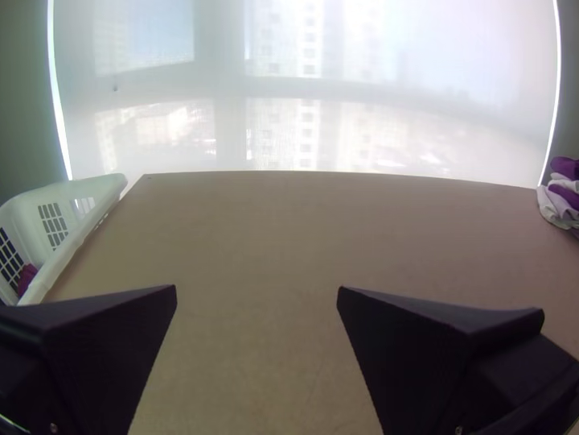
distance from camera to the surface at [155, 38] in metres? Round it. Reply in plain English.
The camera is 0.57 meters from the surface at [155, 38].
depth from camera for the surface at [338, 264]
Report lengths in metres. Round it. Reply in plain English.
Maybe 0.32 meters.
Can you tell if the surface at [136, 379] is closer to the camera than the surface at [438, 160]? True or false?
True
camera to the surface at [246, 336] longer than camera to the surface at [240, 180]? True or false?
False
